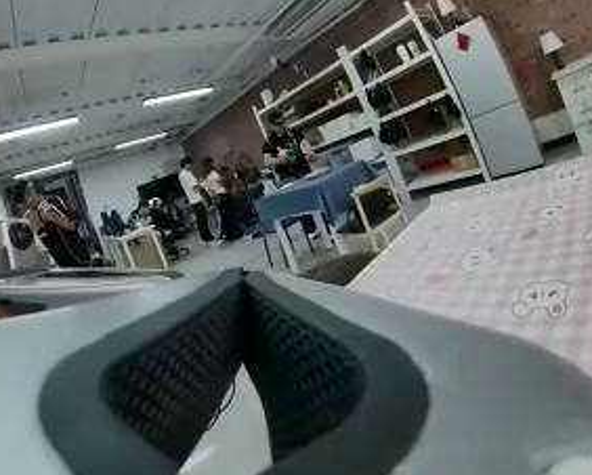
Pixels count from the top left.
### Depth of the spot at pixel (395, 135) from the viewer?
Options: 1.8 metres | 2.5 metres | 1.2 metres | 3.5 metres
3.5 metres

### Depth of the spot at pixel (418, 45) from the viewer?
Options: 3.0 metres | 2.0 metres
3.0 metres

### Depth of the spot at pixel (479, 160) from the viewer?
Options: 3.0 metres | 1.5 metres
3.0 metres

